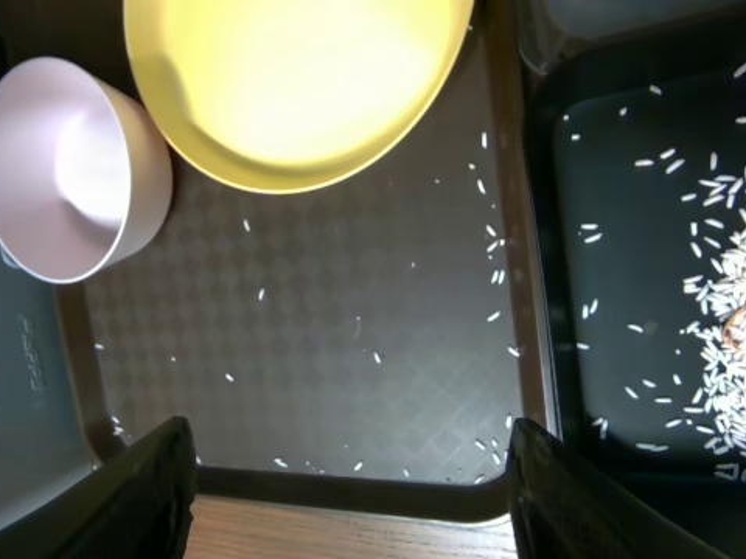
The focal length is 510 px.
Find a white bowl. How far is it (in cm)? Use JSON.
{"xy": [72, 148], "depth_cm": 31.8}
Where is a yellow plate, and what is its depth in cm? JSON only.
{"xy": [289, 84], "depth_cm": 25.6}
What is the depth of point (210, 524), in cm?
32.7
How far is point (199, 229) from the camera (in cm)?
29.2
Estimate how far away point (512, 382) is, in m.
0.236
